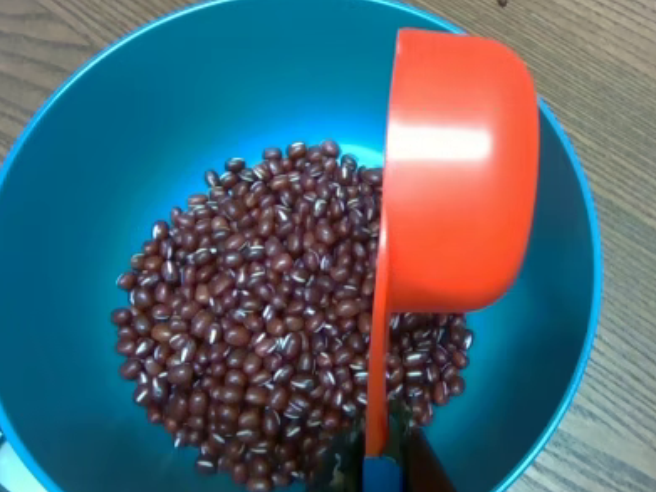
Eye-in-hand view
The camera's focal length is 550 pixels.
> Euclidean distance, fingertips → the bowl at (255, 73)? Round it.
approx 0.15 metres
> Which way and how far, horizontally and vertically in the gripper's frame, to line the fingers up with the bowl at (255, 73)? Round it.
0.05 metres to the left / 0.05 metres up
